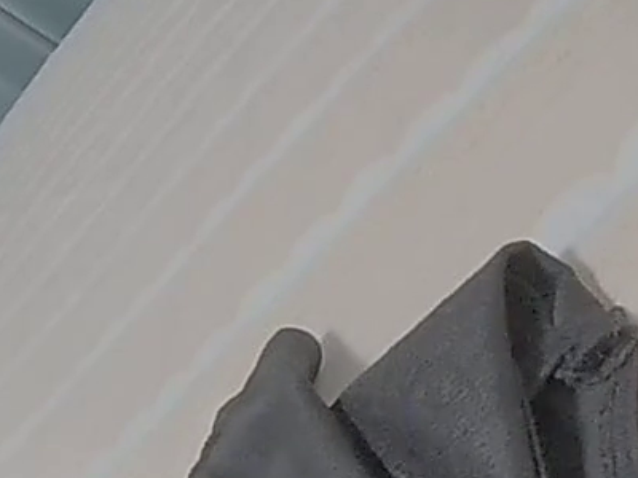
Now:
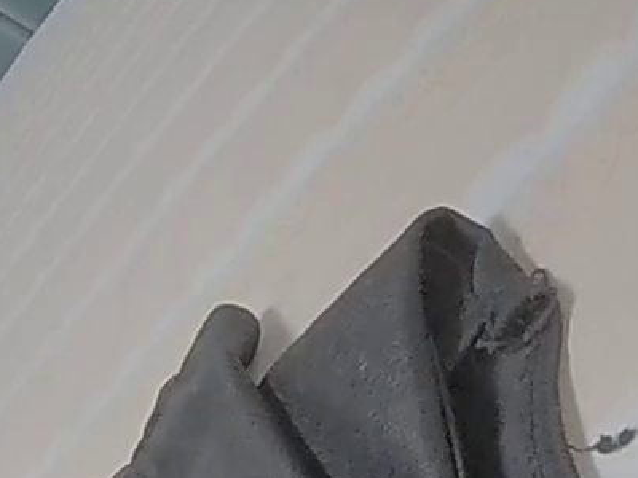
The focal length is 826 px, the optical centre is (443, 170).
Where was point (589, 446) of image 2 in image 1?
out of view
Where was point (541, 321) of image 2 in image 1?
[621, 356]
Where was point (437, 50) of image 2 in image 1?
[499, 82]
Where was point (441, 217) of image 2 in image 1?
[522, 251]
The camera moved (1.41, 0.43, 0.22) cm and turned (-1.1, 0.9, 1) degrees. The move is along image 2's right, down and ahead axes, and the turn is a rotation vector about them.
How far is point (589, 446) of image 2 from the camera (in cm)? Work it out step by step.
Match in image 1: out of view, so can't triangulate
Depth ≈ 13.7 cm
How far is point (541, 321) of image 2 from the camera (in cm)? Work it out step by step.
Match in image 1: (621, 356)
Lens distortion: small
Without the rotation = (621, 356) rotated by (1.1, -0.9, -1) degrees = (610, 336)
Parallax in x = 610 - 541 = 69 px
Pixels from centre = 610 - 443 = 167 px
Depth = (focal length · move right - pixels from centre · move ahead) / parallax = (826 · 1.41 - 167 · 0.22) / 69 = (1164.66 - 36.74) / 69 = 1127.92 / 69 = 16.3 cm
